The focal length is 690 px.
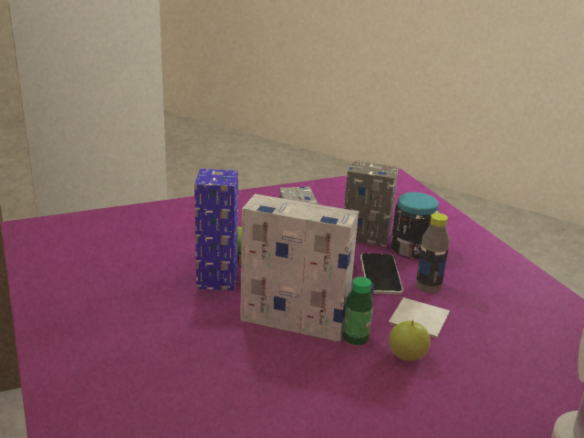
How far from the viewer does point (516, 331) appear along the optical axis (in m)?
1.22

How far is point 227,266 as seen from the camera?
126.7 cm

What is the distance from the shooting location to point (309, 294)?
44.90 inches

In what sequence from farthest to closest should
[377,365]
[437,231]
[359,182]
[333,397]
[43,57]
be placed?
[43,57] → [359,182] → [437,231] → [377,365] → [333,397]

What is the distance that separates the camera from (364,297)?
1.12 m

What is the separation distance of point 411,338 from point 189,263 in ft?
1.61

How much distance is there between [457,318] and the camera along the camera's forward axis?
124.2 centimetres

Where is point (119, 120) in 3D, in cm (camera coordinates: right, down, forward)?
(-65.1, -37.1, 262.0)

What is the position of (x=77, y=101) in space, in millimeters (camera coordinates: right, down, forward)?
(-784, -428, 2525)

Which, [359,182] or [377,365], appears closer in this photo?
[377,365]

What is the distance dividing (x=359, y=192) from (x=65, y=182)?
5.168ft

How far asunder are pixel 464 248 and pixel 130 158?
1608 millimetres

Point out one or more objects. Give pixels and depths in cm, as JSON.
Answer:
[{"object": "box", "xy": [216, 228], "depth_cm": 123.1}, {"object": "tile", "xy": [421, 315], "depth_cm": 123.8}, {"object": "bottle", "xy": [433, 255], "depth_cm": 127.8}]

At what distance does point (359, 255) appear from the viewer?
56.25 inches

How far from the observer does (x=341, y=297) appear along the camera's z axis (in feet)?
3.69

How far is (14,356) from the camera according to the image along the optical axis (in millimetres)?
2207

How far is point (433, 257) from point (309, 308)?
0.905 feet
